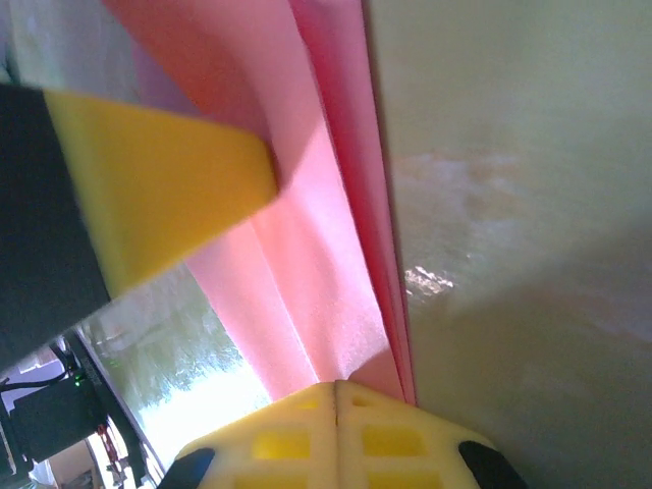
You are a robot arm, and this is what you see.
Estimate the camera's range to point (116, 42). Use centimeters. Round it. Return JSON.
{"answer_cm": 13}
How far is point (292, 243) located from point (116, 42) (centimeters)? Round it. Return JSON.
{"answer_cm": 10}
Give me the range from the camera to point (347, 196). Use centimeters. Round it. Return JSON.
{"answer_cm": 7}
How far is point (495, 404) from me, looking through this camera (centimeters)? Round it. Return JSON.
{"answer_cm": 6}
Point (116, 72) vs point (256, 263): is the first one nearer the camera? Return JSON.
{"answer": false}
